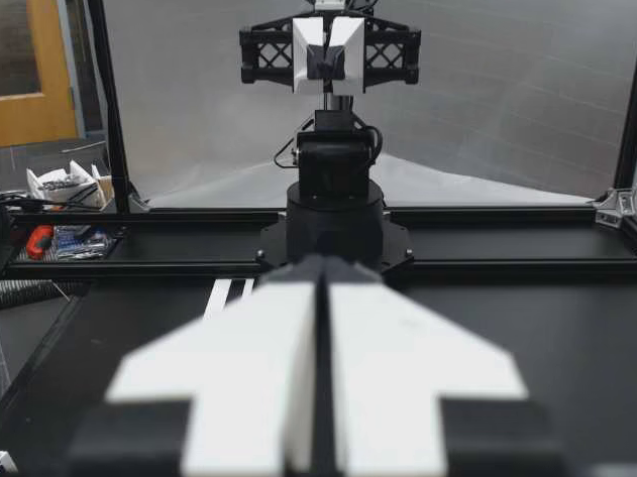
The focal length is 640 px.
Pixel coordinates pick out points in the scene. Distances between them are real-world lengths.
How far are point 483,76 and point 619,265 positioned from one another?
1.264 feet

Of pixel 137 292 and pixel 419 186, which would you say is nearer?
pixel 137 292

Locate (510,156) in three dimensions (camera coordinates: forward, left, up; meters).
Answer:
(1.047, -0.311, 0.133)

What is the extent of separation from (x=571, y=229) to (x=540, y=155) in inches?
7.63

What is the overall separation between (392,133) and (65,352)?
2.105ft

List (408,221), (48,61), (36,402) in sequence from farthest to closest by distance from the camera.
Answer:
(48,61)
(408,221)
(36,402)

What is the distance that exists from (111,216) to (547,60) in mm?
683

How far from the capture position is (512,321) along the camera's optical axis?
2.207 feet

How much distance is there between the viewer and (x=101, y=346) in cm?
64.2

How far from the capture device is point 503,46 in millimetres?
976

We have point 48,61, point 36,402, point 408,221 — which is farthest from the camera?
point 48,61

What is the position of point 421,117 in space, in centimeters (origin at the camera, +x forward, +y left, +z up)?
(104.9, -16.7, 19.7)

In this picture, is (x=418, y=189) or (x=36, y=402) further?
(x=418, y=189)

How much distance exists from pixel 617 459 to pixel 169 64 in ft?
2.547

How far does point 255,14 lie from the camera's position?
0.937 meters

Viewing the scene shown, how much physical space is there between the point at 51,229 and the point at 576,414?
72.8 cm

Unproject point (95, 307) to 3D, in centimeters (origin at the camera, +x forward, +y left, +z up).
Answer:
(70.9, 24.7, -7.6)

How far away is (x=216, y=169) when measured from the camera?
3.420 ft

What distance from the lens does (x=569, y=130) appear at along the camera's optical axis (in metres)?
1.007

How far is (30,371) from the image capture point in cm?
60.3

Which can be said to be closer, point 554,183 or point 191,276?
point 191,276

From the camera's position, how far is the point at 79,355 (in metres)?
0.629

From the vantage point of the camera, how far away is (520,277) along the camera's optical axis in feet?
2.475
